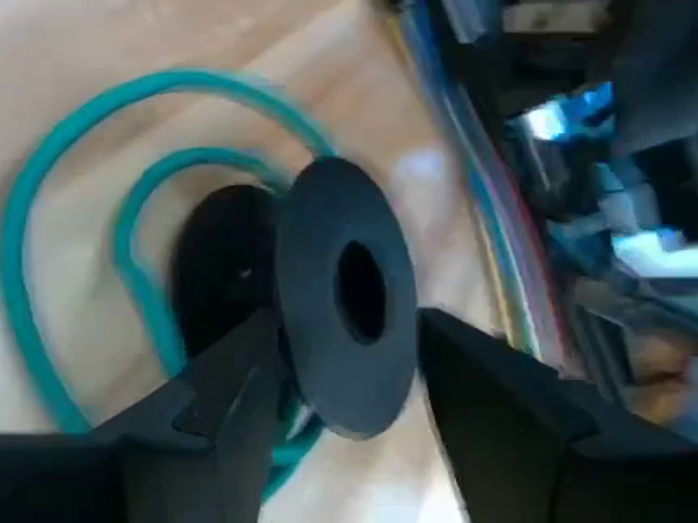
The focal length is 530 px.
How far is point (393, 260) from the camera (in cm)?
13.2
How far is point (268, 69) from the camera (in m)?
0.170
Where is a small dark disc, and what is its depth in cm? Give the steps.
Pixel: (344, 280)
Endpoints: (330, 157), (362, 438)
Span in pixels = sqrt((362 - 330)**2 + (438 - 157)**2) = 283 px
Actual span ~ 6.3 cm
Depth = focal length * actual span / span in pixels = 530 * 6.3 / 283 = 11.8 cm
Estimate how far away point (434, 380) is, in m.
0.090
